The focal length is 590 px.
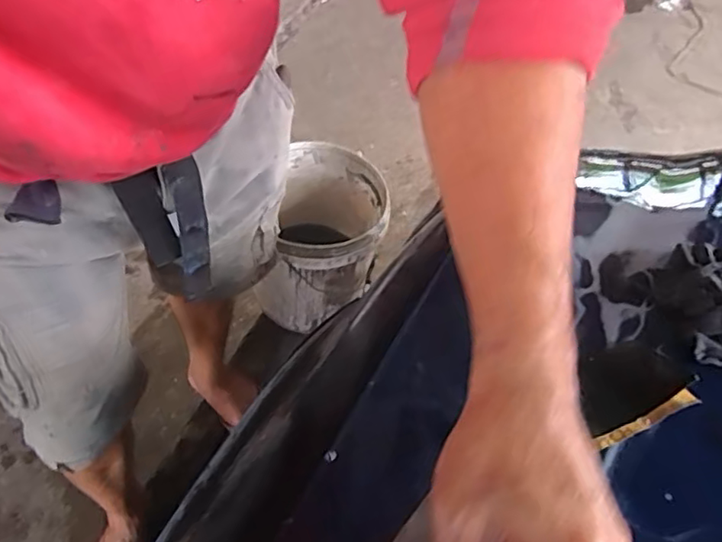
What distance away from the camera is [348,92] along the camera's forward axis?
2696mm

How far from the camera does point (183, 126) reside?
36.0 cm

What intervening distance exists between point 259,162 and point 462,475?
16.87 inches

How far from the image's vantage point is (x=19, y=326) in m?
0.55

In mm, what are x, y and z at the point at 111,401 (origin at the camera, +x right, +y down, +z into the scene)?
(-286, 150, 647)

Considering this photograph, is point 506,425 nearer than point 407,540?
Yes

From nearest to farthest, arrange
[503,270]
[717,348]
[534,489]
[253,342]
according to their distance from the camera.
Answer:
[534,489], [503,270], [717,348], [253,342]

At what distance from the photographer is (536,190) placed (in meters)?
0.29

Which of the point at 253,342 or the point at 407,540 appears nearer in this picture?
the point at 407,540

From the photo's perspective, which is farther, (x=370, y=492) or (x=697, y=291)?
(x=697, y=291)

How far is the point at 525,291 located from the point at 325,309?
1.04 metres

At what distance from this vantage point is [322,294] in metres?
1.23

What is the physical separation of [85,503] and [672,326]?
157.8 centimetres

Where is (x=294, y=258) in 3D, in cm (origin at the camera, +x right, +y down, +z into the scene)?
(-13.2, -2.0, 114.3)

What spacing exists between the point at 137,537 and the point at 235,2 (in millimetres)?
963

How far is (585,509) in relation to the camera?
0.24 m

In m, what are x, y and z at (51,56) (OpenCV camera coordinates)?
(-0.131, -0.089, 0.254)

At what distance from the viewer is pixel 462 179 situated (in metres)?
0.31

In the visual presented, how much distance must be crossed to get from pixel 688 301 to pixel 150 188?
478 millimetres

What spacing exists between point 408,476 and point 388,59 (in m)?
2.58

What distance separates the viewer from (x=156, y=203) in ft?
1.75

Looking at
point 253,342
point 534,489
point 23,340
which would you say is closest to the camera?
point 534,489

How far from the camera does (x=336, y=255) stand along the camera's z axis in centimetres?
115.0
